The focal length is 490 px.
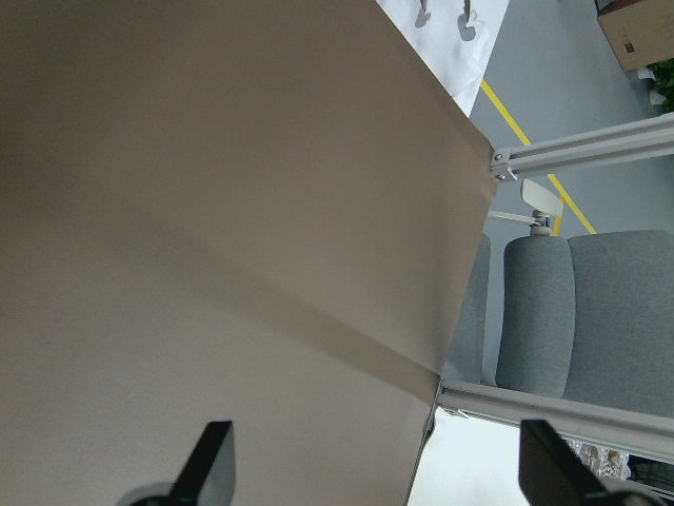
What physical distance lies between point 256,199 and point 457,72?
39.6 cm

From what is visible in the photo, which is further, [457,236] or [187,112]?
[457,236]

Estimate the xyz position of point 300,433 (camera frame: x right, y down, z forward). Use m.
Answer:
(-0.034, 0.164, 0.438)

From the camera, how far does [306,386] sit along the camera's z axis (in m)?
0.447

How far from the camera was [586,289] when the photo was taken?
3.436 ft

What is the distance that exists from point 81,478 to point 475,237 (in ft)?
1.691

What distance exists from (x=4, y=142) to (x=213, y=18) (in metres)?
0.200

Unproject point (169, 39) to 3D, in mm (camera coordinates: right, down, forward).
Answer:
(-134, -167, 385)

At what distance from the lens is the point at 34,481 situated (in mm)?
291

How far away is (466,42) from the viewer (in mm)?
697

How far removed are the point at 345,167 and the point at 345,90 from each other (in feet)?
0.274

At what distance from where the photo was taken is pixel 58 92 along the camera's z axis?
0.325m

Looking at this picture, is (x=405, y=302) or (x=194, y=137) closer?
(x=194, y=137)

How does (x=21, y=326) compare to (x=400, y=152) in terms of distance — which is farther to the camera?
(x=400, y=152)

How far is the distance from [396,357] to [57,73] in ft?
1.322

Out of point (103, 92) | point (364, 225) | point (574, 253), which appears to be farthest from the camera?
point (574, 253)

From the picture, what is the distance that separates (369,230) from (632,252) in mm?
777

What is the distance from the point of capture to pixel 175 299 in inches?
14.38

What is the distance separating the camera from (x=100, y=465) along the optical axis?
0.317 metres

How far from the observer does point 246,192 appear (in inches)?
16.45

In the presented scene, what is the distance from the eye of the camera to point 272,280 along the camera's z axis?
429 millimetres

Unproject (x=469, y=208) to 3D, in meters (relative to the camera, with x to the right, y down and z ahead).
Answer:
(0.175, -0.058, 0.651)

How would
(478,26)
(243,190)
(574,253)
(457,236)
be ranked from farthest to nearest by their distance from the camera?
(574,253), (478,26), (457,236), (243,190)
